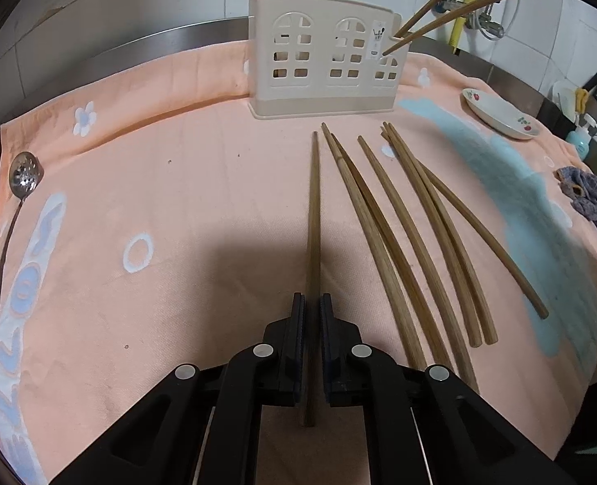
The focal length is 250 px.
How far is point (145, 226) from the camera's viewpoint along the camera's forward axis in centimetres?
15.5

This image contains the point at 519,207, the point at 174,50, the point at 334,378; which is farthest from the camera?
the point at 174,50

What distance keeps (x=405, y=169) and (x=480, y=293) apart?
0.426 feet

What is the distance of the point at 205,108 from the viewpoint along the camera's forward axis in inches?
10.65

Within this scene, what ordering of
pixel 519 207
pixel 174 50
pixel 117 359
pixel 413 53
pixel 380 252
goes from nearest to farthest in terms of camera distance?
pixel 117 359
pixel 380 252
pixel 519 207
pixel 174 50
pixel 413 53

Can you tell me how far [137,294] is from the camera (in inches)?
4.91

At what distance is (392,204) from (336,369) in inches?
5.43

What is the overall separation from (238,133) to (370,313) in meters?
0.205

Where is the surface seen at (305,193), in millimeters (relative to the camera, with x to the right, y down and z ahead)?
(5, -35, 179)

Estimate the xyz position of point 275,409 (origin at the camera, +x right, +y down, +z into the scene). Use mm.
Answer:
(-11, 75, 95)

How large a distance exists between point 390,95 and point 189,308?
32.6 cm

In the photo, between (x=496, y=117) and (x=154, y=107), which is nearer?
(x=154, y=107)

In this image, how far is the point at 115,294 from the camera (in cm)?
12.3

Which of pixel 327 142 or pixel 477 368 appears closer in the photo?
pixel 477 368

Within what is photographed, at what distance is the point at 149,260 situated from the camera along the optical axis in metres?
0.139

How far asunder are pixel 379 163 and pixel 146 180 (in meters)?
0.203

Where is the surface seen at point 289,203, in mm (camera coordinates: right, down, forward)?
(-6, -27, 172)

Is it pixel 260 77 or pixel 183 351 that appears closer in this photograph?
pixel 183 351

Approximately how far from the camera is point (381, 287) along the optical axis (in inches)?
5.36

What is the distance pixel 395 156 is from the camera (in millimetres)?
221

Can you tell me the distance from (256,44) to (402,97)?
0.263 metres

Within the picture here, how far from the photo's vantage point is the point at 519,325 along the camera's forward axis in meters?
0.116

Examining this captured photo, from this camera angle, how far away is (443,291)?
0.132 m
